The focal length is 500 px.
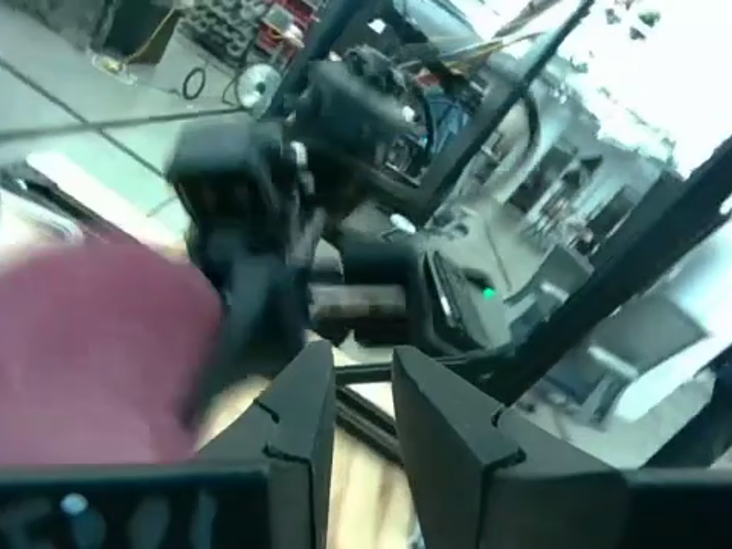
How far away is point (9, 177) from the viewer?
0.663 m

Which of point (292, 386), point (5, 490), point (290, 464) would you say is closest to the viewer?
point (5, 490)

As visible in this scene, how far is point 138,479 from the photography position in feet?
0.111

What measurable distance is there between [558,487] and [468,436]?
21 millimetres

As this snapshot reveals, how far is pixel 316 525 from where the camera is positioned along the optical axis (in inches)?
2.64

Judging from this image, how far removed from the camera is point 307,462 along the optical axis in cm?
5.9

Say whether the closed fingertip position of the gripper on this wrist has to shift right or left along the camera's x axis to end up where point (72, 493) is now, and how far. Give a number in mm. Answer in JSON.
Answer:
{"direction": "left", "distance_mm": 22}

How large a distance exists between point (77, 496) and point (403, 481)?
0.748 metres

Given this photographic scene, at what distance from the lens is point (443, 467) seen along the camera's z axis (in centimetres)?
7.5

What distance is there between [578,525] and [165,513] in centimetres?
3.5

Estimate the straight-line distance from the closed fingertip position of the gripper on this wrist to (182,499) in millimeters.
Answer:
76

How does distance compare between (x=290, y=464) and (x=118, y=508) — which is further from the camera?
(x=290, y=464)

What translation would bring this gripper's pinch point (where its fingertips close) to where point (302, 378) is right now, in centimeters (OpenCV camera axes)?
(-1.2, -0.3, -2.4)

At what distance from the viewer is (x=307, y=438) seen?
0.065m

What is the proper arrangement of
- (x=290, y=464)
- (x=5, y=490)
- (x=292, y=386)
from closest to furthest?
(x=5, y=490), (x=290, y=464), (x=292, y=386)

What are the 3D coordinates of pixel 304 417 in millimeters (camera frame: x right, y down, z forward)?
(-9, 21, 71)

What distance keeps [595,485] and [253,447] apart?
0.128 feet

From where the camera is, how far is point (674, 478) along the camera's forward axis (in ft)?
0.126

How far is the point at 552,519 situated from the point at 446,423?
26 mm

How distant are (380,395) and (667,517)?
792 millimetres

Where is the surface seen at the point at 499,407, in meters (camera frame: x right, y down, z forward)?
(0.020, 0.021, 0.078)

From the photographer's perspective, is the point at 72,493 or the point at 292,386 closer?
the point at 72,493

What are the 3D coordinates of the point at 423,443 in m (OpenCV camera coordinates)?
(0.010, 0.029, 0.084)

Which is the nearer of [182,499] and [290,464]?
[182,499]

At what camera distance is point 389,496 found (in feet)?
2.228

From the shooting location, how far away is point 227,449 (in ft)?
0.201
